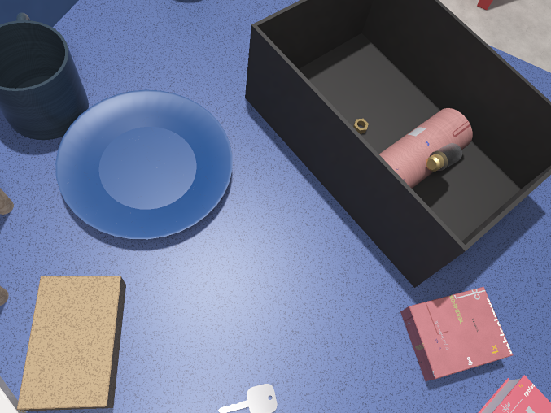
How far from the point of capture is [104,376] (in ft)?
1.407

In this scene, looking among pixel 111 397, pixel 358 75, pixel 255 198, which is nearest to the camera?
pixel 111 397

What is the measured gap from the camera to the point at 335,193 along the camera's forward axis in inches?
21.68

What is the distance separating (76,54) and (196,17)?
0.518 feet

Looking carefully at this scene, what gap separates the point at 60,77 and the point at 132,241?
0.578 feet

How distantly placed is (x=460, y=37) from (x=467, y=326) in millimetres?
313

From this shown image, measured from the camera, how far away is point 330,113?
0.469m

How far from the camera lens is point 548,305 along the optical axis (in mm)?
534

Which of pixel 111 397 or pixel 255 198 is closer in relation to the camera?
pixel 111 397

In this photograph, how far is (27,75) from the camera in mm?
568

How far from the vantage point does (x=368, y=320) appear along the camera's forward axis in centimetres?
50.5

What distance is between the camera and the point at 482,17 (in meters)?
1.617

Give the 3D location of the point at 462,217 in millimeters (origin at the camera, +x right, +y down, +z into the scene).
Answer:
(218, 13, 565)

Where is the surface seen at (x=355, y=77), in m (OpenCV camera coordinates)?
(0.103, -0.167, 0.633)

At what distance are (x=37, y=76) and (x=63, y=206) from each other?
16.8 centimetres

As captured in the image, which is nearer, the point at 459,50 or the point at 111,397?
the point at 111,397

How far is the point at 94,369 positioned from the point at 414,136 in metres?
0.397

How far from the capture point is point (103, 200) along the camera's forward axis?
1.707 feet

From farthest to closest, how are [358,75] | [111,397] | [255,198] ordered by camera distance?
[358,75]
[255,198]
[111,397]

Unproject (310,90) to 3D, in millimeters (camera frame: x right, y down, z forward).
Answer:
(34, -112, 475)

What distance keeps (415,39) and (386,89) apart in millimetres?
70

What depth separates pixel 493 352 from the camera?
18.83 inches
